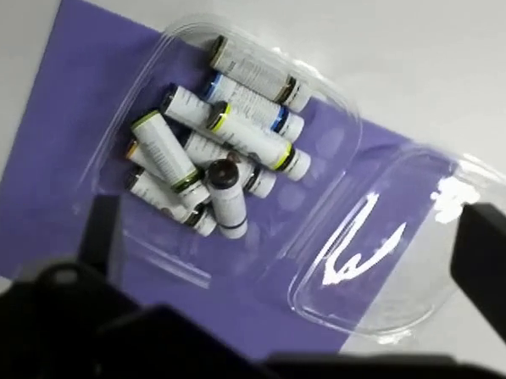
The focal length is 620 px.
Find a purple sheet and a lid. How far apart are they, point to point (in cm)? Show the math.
Purple sheet: at (98, 48), depth ≈ 47.1 cm
Lid: at (373, 284), depth ≈ 53.1 cm
Offset across the image ≈ 29.7 cm
Depth offset = 53.1 - 47.1 = 6.0 cm
Straight-line distance = sqrt(offset across the image^2 + depth offset^2) = sqrt(29.7^2 + 6.0^2) = 30.3 cm
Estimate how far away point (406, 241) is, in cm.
51.3
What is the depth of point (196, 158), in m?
0.471
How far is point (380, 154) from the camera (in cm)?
48.6
